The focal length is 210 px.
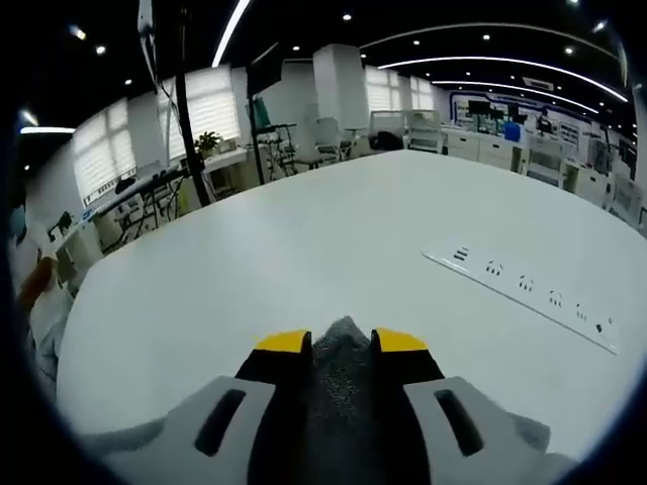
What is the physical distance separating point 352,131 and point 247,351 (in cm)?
366.5

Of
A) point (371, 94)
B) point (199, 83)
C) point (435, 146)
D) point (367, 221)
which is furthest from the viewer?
point (371, 94)

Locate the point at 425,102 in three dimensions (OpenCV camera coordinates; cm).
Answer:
(290.9, -429.2, 548.1)

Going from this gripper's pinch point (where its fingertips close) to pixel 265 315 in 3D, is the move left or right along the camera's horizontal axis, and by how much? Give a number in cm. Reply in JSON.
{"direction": "left", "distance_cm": 7.2}

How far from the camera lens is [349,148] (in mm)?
3251

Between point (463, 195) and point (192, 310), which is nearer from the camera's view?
point (192, 310)

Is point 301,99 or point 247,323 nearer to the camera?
point 247,323

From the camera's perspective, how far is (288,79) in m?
3.740

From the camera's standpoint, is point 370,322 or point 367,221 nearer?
point 370,322

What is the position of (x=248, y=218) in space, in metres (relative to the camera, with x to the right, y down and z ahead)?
(-0.154, -0.029, 0.357)

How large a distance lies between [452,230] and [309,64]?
5428 mm

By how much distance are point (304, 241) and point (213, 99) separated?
4645mm

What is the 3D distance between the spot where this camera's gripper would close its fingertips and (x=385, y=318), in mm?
42

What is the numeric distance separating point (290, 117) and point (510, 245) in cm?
479.9

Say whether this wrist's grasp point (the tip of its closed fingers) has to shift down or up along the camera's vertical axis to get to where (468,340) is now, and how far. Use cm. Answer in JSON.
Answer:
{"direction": "down", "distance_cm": 2.3}

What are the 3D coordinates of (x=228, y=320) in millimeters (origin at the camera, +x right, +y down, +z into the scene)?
(-96, 77, 165)

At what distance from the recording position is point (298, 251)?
253 mm

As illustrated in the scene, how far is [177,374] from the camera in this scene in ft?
0.360

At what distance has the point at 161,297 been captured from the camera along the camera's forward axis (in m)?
0.189

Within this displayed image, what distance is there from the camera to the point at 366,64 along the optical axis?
4.117 meters

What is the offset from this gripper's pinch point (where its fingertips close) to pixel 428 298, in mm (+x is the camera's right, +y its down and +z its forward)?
(69, 0, 39)

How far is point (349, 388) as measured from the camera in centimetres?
9.1

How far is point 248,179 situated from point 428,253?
9.188ft

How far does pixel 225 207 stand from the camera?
0.426m

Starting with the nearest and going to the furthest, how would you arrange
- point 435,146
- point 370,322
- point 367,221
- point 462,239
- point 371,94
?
point 370,322, point 462,239, point 367,221, point 435,146, point 371,94

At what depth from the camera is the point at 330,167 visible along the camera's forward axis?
2.056ft

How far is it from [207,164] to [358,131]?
2.517 m
